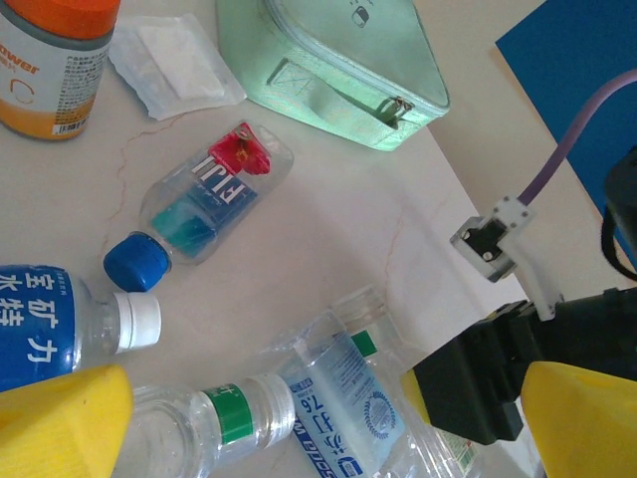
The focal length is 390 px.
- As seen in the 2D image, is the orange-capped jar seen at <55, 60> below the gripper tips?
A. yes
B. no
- B. no
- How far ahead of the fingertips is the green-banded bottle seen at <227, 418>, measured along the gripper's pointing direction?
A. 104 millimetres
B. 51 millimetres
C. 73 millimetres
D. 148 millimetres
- C. 73 millimetres
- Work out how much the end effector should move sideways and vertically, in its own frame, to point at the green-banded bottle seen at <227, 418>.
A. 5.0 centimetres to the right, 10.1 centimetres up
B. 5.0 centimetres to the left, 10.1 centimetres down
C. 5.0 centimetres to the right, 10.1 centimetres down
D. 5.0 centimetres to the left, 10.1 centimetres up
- B. 5.0 centimetres to the left, 10.1 centimetres down
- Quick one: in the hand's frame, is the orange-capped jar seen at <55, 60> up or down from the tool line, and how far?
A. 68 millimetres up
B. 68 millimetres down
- A. 68 millimetres up
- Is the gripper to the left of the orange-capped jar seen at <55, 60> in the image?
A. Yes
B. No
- B. No
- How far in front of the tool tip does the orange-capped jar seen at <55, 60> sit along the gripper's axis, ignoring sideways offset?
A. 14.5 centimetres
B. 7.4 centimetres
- A. 14.5 centimetres
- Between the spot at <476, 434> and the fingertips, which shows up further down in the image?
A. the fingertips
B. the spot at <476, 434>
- B. the spot at <476, 434>
